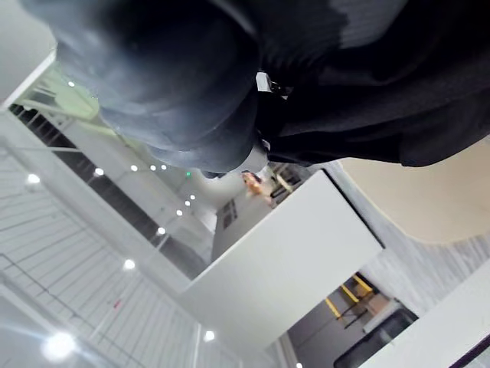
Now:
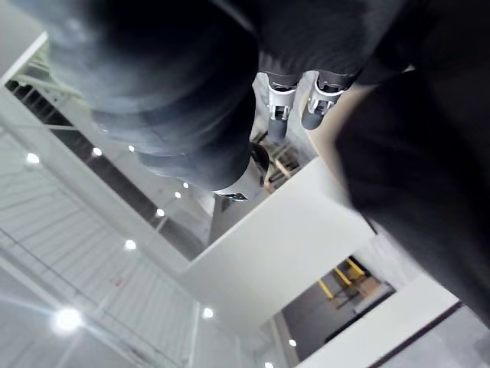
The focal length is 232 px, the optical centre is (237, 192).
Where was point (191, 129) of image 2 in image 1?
on the gripper
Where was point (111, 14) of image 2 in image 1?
on the gripper
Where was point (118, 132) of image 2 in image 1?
on the gripper
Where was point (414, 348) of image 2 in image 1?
out of view
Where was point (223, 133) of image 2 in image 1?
on the gripper
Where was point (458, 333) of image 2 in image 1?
out of view
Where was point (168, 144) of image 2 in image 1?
on the gripper
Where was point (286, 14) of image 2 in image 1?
on the gripper
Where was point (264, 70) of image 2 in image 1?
on the gripper
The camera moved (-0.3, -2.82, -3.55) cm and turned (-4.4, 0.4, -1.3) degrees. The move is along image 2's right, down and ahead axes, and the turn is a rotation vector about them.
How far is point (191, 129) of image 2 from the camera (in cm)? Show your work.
Same point in image 1: it moves with the camera, so can't triangulate
Depth ≈ 5.8 cm
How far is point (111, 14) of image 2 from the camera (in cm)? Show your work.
Same point in image 1: it moves with the camera, so can't triangulate
Depth ≈ 3.9 cm
